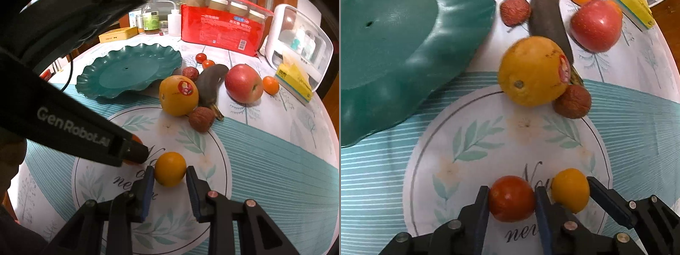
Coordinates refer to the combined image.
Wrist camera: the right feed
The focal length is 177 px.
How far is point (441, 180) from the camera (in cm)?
12.1
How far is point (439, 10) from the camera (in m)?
0.120
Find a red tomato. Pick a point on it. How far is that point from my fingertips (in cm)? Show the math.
Where the fingertips would meet: pixel (508, 193), depth ≈ 13.1 cm
Red tomato: pixel (511, 198), depth ≈ 10.5 cm
Forward = object depth − fingertip depth = 10.5 − 13.1 = -2.6 cm
Right of the fingertips ≈ 0.1 cm
Down from the fingertips ≈ -0.4 cm
Total distance = √(forward² + right² + down²) = √((-2.6)² + 0.1² + (-0.4)²) = 2.6 cm
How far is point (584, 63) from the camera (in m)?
0.173
